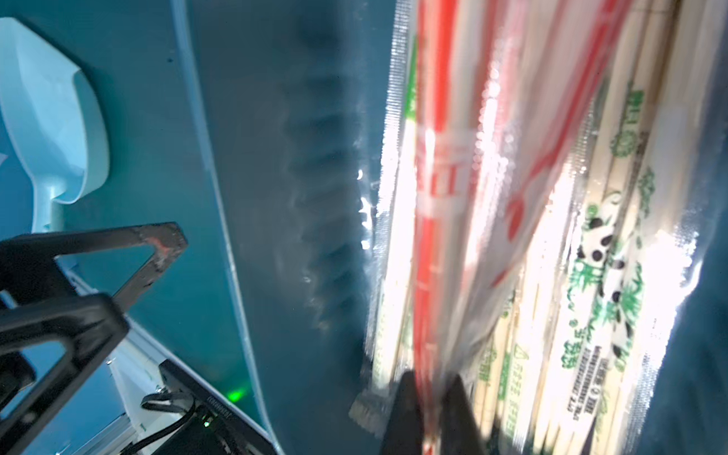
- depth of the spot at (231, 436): 40.4 centimeters
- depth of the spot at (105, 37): 26.4 centimeters
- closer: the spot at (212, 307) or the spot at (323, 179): the spot at (323, 179)
